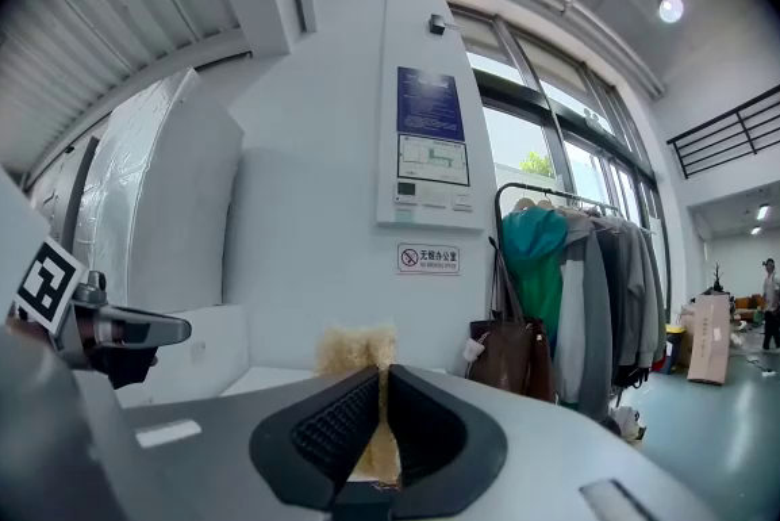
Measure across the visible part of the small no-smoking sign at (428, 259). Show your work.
Actual span: about 24.2 cm
Edge pixels: (397, 258), (458, 260)
Span in pixels = sqrt((458 - 397)^2 + (260 - 258)^2) = 61 px
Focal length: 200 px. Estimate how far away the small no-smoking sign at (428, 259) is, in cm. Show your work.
Distance = focal length * actual span / span in pixels = 200 * 24.2 / 61 = 79.3 cm
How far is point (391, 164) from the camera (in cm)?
73.8
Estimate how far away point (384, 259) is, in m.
0.751
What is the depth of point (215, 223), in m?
0.564
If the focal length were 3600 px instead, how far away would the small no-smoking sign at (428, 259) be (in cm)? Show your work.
Distance = focal length * actual span / span in pixels = 3600 * 24.2 / 61 = 1428.2 cm
